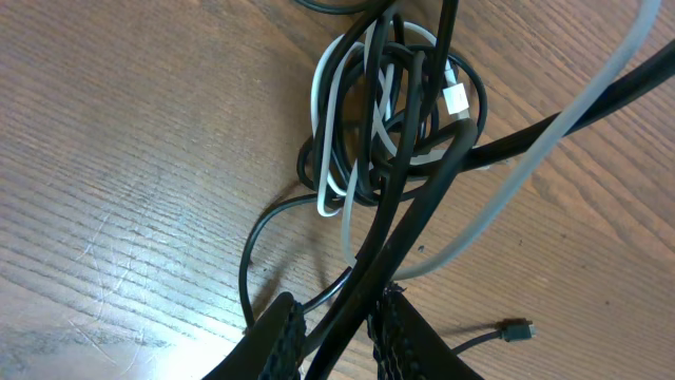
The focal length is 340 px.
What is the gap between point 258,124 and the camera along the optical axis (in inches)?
7.80

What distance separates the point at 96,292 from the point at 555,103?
12.49 inches

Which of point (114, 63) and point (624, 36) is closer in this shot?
point (114, 63)

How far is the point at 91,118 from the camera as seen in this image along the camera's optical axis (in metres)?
0.178

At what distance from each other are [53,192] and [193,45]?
10.7 centimetres

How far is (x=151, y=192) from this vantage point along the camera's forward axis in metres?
0.189

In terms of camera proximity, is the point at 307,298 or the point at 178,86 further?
the point at 307,298

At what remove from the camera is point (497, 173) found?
0.238 metres

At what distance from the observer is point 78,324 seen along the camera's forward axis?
0.619ft

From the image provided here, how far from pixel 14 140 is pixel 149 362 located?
14.0 centimetres

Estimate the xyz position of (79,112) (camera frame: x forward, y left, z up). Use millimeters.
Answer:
(177, 136, 41)

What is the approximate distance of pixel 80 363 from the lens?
0.628 ft

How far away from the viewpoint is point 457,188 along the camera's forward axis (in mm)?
232

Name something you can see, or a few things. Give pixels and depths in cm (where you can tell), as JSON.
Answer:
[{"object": "black cord", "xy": [419, 212]}, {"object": "white cord", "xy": [328, 126]}, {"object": "small white plug", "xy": [457, 99], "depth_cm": 20.4}, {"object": "knot", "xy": [390, 116], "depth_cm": 19.3}]

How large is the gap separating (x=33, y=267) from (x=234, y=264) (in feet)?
0.339

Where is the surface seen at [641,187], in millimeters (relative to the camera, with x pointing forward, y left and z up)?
(270, -240, 2)

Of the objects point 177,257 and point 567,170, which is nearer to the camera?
point 177,257

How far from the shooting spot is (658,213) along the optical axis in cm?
27.7
